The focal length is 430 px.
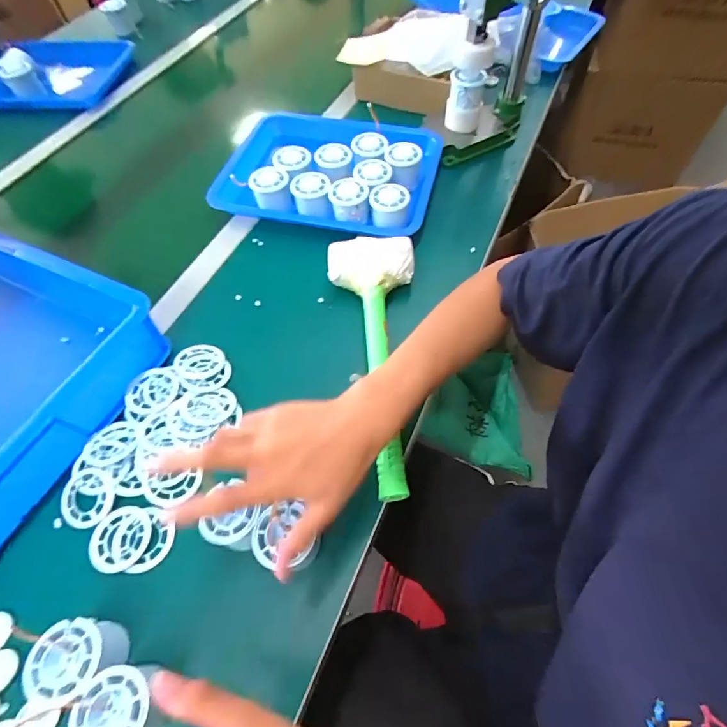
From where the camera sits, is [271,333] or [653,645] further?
[271,333]

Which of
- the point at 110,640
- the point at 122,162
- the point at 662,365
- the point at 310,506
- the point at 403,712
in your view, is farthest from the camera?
the point at 122,162

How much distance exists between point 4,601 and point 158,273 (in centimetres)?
105.4

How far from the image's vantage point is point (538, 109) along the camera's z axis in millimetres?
771

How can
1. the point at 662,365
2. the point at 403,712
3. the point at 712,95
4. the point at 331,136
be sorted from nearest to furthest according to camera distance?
1. the point at 662,365
2. the point at 403,712
3. the point at 331,136
4. the point at 712,95

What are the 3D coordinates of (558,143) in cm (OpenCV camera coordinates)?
(68.6, -77.4, 147.3)

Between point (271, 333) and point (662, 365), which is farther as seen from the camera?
point (271, 333)

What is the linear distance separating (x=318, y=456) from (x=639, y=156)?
5.998 feet

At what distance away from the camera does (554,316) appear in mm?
388

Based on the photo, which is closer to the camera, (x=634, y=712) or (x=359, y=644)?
(x=634, y=712)

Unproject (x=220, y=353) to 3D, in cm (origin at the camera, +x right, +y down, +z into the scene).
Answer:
(-17.8, -1.3, 55.1)

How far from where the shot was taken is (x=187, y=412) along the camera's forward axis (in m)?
0.495

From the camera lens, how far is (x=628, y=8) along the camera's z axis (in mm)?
1171

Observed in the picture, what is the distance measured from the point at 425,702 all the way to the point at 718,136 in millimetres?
1756

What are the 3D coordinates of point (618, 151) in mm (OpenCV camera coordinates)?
(940, -781, 1533)

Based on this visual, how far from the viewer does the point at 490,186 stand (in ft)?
2.274

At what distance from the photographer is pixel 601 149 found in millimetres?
1521

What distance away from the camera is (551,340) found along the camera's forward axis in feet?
1.341

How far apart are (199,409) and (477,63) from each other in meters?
0.628

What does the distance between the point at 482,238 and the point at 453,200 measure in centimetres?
8.5

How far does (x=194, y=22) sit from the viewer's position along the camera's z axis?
3.621 feet

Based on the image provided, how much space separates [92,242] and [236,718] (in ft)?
4.059

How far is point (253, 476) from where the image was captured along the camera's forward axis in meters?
0.341
